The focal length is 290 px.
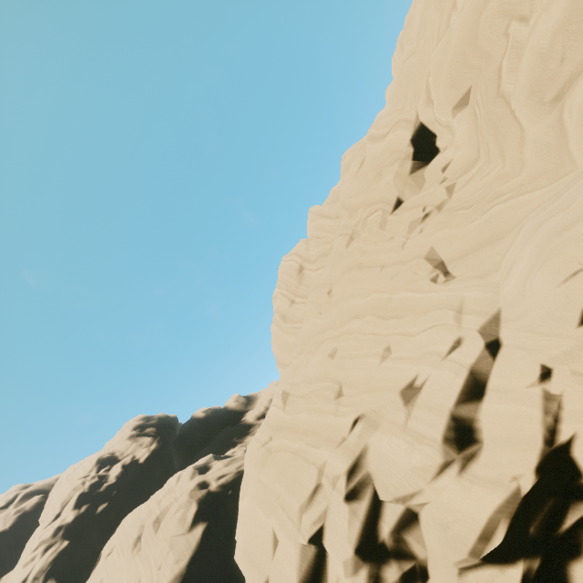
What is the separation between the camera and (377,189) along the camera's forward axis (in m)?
17.8

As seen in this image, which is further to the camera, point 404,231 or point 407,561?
point 404,231

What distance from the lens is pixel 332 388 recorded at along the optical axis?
1213 centimetres

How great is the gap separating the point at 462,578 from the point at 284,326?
59.3 ft

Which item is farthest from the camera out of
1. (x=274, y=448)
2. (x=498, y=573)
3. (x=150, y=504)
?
(x=150, y=504)

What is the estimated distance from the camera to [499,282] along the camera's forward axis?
10.6 meters

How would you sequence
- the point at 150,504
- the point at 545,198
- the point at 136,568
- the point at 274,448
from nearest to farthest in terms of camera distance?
the point at 545,198, the point at 274,448, the point at 136,568, the point at 150,504

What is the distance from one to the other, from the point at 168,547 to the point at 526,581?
4972 centimetres

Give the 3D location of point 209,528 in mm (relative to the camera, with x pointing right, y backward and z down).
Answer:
(-11984, -42375, 34496)

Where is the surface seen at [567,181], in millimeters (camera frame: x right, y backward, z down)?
(9055, -9547, -3595)

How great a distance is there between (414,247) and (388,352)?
626 cm

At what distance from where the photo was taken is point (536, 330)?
28.3 ft

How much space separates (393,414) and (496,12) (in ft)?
49.1

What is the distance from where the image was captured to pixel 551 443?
7.32 metres

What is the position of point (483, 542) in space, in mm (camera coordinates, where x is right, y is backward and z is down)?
(4779, -7266, 6255)

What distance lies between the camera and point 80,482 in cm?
6003

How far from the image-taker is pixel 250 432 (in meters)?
74.8

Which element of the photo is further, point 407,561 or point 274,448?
point 274,448

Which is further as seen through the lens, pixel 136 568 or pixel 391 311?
pixel 136 568

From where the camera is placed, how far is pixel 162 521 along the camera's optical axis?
147 feet

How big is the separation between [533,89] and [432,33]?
823 cm

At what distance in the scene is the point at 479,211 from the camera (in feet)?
41.7

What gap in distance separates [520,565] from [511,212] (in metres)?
10.9
